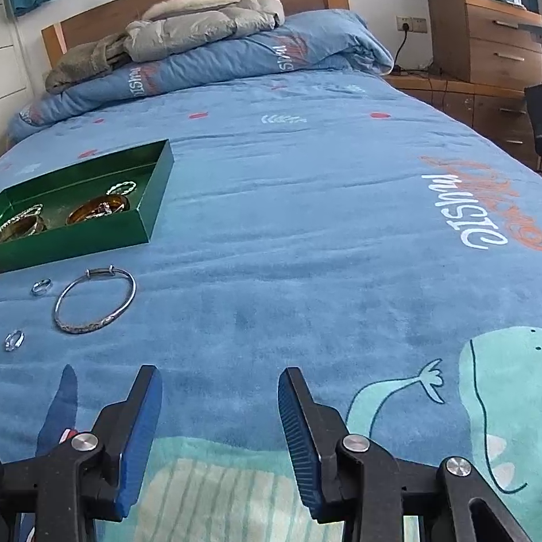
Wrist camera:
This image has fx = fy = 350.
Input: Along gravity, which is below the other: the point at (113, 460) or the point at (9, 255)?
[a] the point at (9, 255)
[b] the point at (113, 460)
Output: a
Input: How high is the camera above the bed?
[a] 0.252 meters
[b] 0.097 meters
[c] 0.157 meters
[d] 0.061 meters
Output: c
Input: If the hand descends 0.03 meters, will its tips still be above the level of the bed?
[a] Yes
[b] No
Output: a
